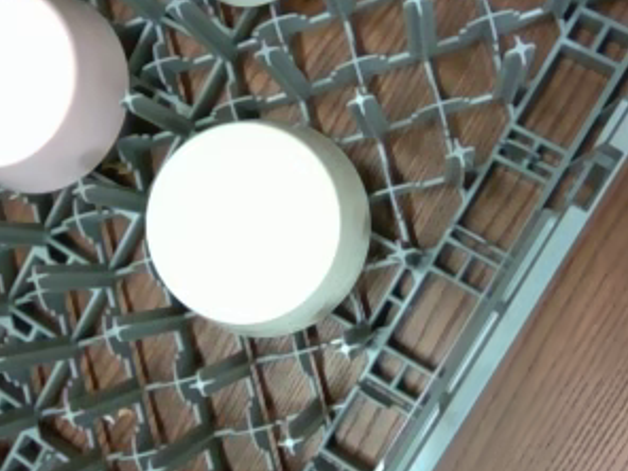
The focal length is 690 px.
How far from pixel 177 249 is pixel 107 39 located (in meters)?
0.132

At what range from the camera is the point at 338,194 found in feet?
1.101

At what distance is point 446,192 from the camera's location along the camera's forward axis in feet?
1.310

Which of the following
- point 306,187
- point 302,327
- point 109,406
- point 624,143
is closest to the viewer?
point 624,143

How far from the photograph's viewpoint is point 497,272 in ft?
1.289

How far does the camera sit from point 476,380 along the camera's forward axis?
0.307m

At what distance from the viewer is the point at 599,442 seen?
1.268ft

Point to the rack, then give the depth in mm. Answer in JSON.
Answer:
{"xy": [501, 219], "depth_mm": 395}

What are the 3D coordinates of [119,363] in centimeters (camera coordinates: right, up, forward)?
(-12.5, -8.3, 43.5)

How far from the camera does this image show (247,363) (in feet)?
1.332

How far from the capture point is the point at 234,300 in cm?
34.1

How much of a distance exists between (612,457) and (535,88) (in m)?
0.211

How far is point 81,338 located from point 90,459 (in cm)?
7.7

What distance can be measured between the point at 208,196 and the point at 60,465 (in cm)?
22.4

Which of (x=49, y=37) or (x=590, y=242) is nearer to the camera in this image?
(x=49, y=37)

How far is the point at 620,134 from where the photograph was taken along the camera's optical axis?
11.79 inches

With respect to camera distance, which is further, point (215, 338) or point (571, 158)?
point (215, 338)

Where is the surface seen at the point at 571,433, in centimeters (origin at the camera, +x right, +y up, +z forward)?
(14.6, -11.3, 39.0)
